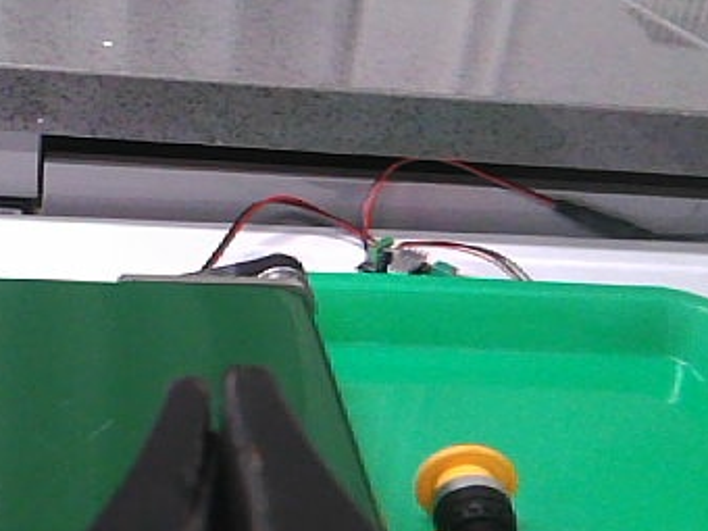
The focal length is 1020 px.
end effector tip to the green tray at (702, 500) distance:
0.36 m
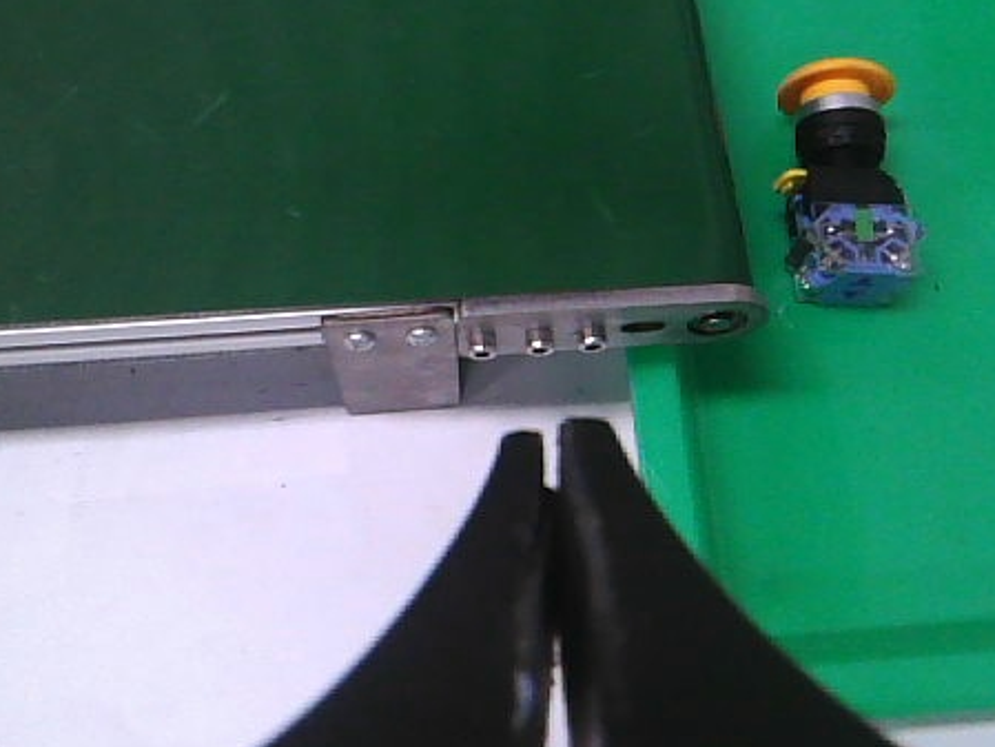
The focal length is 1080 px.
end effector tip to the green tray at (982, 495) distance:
0.24 m
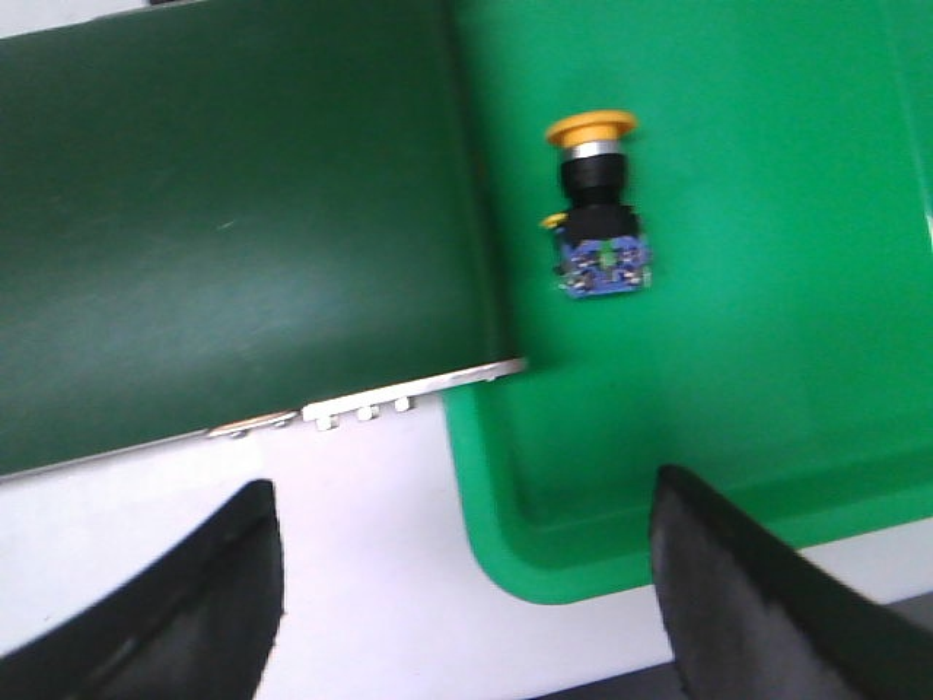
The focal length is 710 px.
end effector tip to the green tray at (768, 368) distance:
0.25 m
